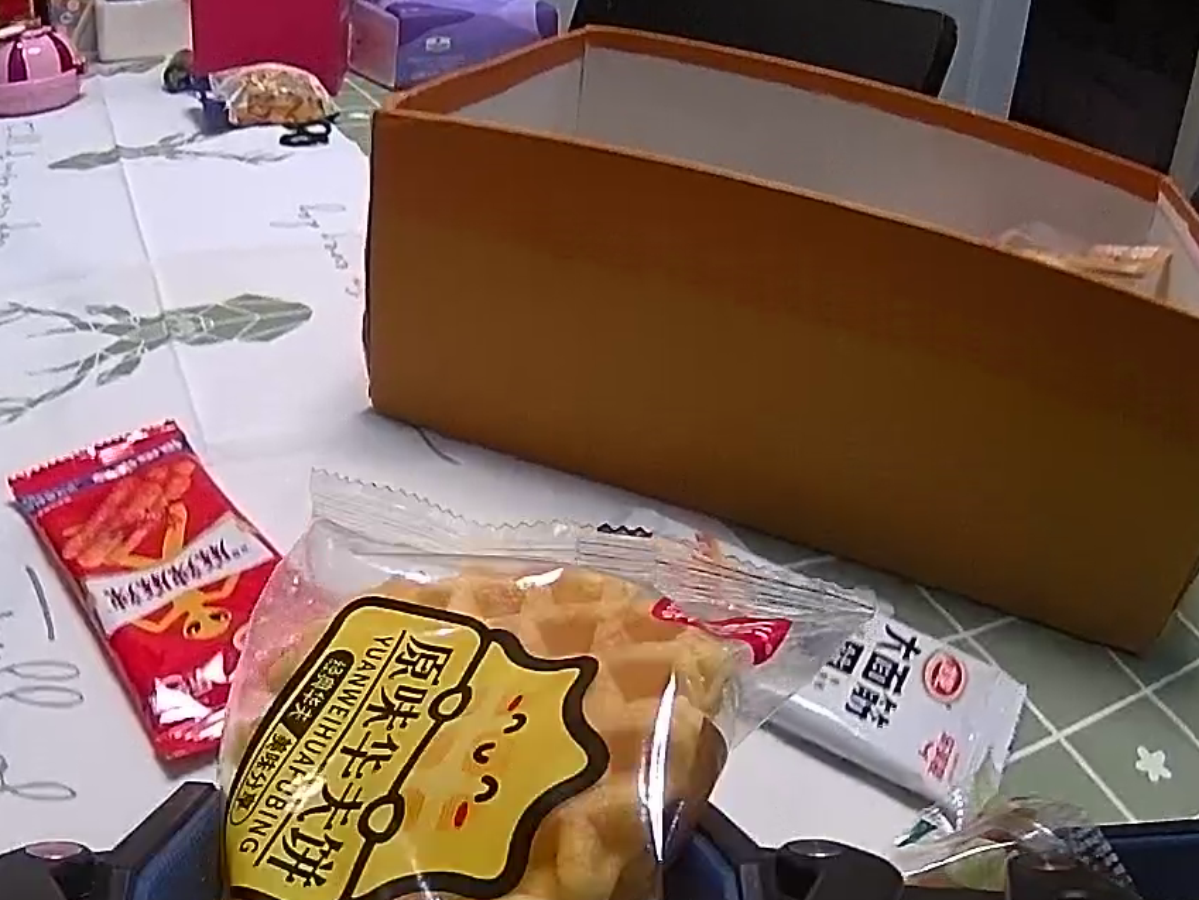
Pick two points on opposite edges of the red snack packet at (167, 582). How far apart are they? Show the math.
True size ≈ 5.7 cm
Edge pixels: (93, 625), (258, 531)
Size in the image = √((258 - 93)² + (625 - 531)²) = 190 px
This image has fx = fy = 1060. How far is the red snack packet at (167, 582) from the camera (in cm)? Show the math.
Distance from the camera = focal length · true size / size in the image = 1060 · 5.7 / 190 = 31.8 cm
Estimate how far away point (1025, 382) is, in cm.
27.2
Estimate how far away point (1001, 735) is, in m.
0.27
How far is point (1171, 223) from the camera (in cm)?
35.9
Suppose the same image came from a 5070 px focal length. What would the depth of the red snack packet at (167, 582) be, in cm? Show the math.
Distance from the camera = focal length · true size / size in the image = 5070 · 5.7 / 190 = 152.1 cm
